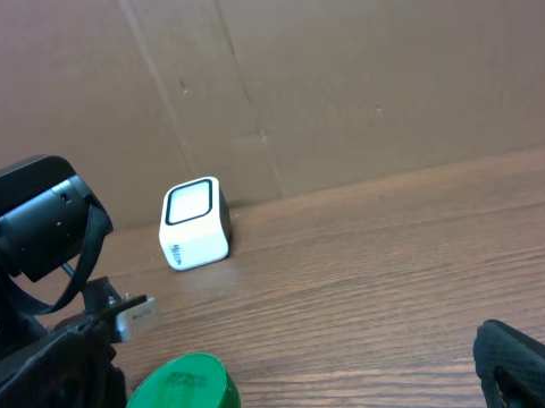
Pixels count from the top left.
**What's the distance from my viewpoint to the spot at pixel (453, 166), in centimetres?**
56.5 centimetres.

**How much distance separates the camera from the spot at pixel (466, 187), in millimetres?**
Close to 496 millimetres.

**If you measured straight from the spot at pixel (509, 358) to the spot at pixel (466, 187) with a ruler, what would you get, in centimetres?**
Roughly 47.7 centimetres.

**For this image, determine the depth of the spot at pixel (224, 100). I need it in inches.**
It's roughly 23.8 inches from the lens.

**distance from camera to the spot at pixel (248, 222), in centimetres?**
Roughly 61.4 centimetres from the viewpoint.

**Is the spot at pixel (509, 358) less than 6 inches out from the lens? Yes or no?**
Yes.

